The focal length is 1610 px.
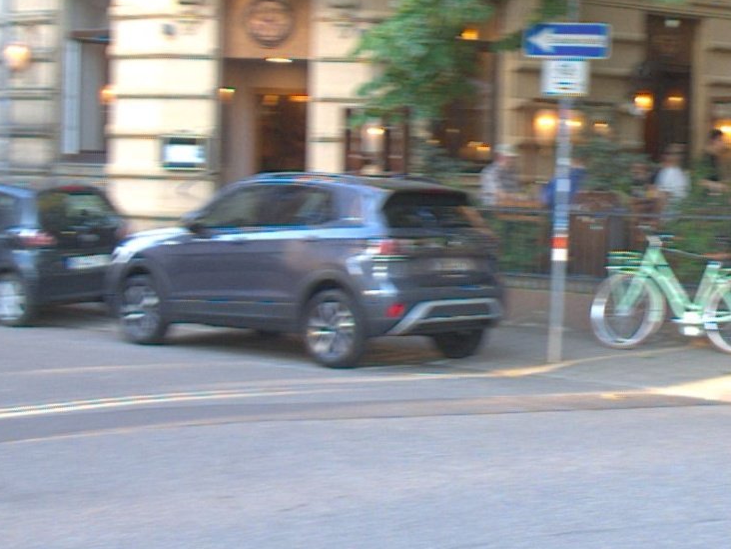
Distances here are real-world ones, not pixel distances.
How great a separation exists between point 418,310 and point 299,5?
799 centimetres

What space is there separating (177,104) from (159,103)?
0.23m

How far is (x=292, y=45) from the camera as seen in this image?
20.7 m

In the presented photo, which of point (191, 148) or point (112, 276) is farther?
point (191, 148)

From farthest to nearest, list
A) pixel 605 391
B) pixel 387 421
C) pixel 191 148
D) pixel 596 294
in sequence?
pixel 191 148, pixel 596 294, pixel 605 391, pixel 387 421

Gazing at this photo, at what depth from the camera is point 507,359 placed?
14598 millimetres

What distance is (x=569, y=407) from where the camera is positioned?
11.3 m

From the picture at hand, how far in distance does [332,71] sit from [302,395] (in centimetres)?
932

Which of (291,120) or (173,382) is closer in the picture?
(173,382)

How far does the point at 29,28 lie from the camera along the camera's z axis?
73.4ft

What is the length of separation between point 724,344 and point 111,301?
281 inches

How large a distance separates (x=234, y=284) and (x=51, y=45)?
28.0ft

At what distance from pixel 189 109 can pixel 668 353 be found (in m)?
8.17

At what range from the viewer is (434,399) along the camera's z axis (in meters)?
11.6

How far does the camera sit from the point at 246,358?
47.0 ft

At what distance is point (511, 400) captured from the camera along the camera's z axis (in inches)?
463

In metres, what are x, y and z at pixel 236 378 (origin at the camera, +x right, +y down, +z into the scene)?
(-0.96, 0.74, 12.50)

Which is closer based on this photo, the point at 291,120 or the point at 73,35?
the point at 73,35

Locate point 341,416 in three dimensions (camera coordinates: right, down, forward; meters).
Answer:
(-0.15, 0.87, 10.64)

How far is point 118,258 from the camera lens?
18.1 meters

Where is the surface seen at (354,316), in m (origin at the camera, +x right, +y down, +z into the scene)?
(-0.09, 0.33, 13.72)

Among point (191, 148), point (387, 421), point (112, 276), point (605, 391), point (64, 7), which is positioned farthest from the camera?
point (64, 7)

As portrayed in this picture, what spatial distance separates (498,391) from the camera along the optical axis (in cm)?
1225
